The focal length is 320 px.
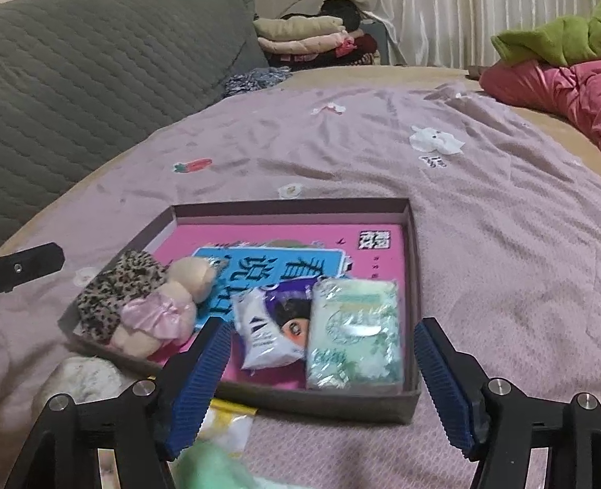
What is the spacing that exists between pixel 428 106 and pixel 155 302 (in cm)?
70.7

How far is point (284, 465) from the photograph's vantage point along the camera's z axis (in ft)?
0.498

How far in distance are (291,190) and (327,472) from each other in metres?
0.344

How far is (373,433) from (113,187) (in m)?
0.601

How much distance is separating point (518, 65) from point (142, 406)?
105.5 cm

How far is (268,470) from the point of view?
0.150 m

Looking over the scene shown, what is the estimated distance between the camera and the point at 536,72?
620mm

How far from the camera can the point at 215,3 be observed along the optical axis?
3.914 ft

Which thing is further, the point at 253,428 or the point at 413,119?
the point at 413,119

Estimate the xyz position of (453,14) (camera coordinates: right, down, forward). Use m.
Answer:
(1.192, -1.858, 1.881)

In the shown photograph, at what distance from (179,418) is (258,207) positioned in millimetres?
319

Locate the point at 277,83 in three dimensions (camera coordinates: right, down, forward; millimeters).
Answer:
(-116, -739, 1356)

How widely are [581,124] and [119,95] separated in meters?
1.271

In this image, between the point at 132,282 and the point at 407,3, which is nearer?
the point at 132,282

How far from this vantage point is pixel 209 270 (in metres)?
0.256

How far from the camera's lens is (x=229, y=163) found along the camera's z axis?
52.4 centimetres

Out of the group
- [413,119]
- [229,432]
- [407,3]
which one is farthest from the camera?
[407,3]

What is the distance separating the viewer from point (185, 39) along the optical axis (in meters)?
1.022

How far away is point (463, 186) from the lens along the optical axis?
0.360m

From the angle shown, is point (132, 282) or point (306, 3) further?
point (306, 3)

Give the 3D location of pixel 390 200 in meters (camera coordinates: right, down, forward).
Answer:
(0.096, -0.047, 0.331)

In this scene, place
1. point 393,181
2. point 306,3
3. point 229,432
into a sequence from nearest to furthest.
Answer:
point 229,432, point 393,181, point 306,3

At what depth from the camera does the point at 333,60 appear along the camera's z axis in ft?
5.326
